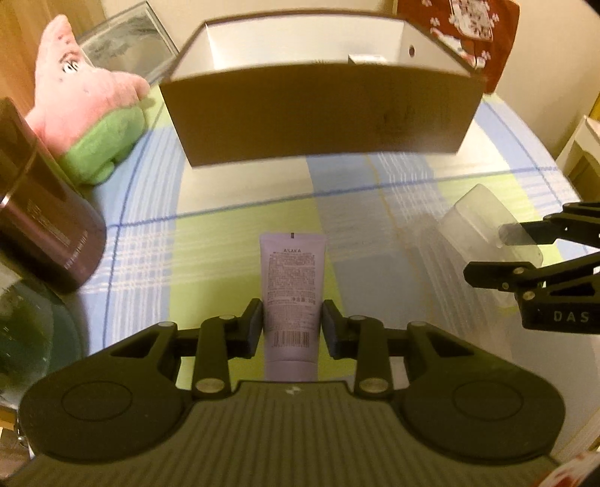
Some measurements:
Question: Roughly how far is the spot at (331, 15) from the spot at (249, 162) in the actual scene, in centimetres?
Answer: 29.4 centimetres

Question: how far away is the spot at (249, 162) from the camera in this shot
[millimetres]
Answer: 309 millimetres

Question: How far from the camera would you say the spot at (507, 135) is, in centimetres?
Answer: 33.9 centimetres

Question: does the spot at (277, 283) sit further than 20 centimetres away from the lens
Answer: nope

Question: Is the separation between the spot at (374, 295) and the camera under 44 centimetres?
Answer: yep

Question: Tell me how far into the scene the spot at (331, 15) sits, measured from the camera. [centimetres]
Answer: 34.1 centimetres

